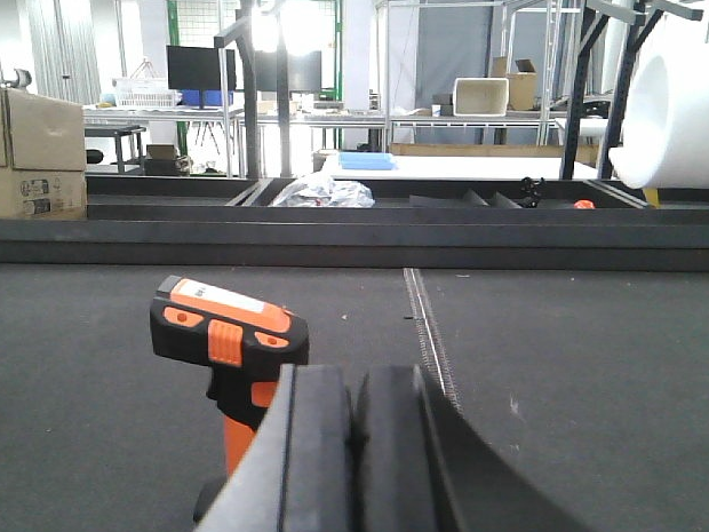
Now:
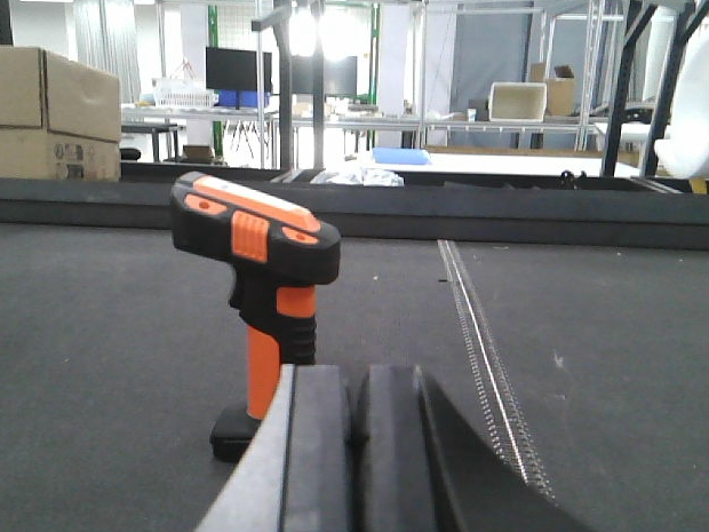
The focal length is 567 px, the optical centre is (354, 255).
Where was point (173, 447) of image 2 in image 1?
[158, 525]
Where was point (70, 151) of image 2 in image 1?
[36, 186]
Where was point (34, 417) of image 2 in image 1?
[24, 497]
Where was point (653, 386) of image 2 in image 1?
[598, 431]
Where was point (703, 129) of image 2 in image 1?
[653, 141]
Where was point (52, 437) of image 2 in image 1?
[43, 519]
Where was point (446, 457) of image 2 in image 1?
on the gripper
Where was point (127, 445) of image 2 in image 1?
[115, 525]
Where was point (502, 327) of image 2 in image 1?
[463, 370]
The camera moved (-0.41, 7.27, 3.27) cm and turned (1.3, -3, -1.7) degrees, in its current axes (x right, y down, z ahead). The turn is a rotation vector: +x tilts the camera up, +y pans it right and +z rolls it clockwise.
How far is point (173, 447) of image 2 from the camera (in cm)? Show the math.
Match in image 1: (158, 525)
Lens distortion: small
With the camera's turn undone = (158, 525) rotated by (-1.3, 3, 1.7) degrees = (181, 531)
Shift in y = 531 - 447 = 84 px
Pixels from centre = 531 - 255 = 276 px
Depth = (focal length * move down - pixels from centre * move ahead) / shift = (567 * 7.27 - 276 * 3.27) / 84 = (4122.09 - 902.52) / 84 = 3219.57 / 84 = 38.3 cm
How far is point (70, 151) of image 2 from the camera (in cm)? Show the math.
Match in image 1: (36, 186)
Lens distortion: small
With the camera's turn undone = (36, 186) rotated by (-1.3, 3, 1.7) degrees = (77, 192)
Shift in y = 192 - 151 = 41 px
Pixels from centre = 192 - 255 = -63 px
Depth = (focal length * move down - pixels from centre * move ahead) / shift = (567 * 7.27 - (-63) * 3.27) / 41 = (4122.09 - (-206.01)) / 41 = 4328.1 / 41 = 105.6 cm
